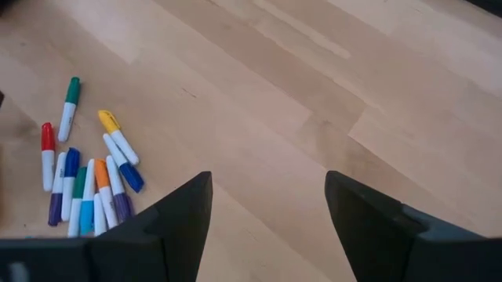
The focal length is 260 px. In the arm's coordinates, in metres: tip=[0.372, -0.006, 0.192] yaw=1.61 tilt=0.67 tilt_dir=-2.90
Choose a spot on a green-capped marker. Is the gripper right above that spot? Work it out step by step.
Green-capped marker: pixel (82, 171)
Where the gripper would land: (286, 204)
Gap right in the picture: about -0.245 m
Gap up in the picture: about 0.038 m
Picture right, in the arm's axes = (cos(yaw), sin(yaw)) = (cos(1.61), sin(1.61)) = (-0.039, 0.999)
Picture up, in the arm's axes = (-sin(yaw), cos(yaw)) = (-0.999, -0.039)
Move = gap right * picture right + gap up * picture up = -0.245 * (-0.039, 0.999) + 0.038 * (-0.999, -0.039) = (-0.028, -0.246) m
New position = tip + move = (0.372, -0.006) + (-0.028, -0.246) = (0.344, -0.252) m
Distance to move = sqrt((-0.028)^2 + (-0.246)^2) = 0.248 m
Lined up (within 0.02 m)? 0.248 >= 0.02, so no
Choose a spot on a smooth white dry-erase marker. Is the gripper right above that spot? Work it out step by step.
Smooth white dry-erase marker: pixel (74, 88)
Where the gripper would land: (286, 204)
Gap right in the picture: about -0.273 m
Gap up in the picture: about 0.147 m
Picture right, in the arm's axes = (cos(yaw), sin(yaw)) = (cos(1.61), sin(1.61)) = (-0.039, 0.999)
Picture up, in the arm's axes = (-sin(yaw), cos(yaw)) = (-0.999, -0.039)
Move = gap right * picture right + gap up * picture up = -0.273 * (-0.039, 0.999) + 0.147 * (-0.999, -0.039) = (-0.136, -0.278) m
New position = tip + move = (0.372, -0.006) + (-0.136, -0.278) = (0.236, -0.284) m
Distance to move = sqrt((-0.136)^2 + (-0.278)^2) = 0.309 m
Lined up (within 0.02 m)? 0.309 >= 0.02, so no
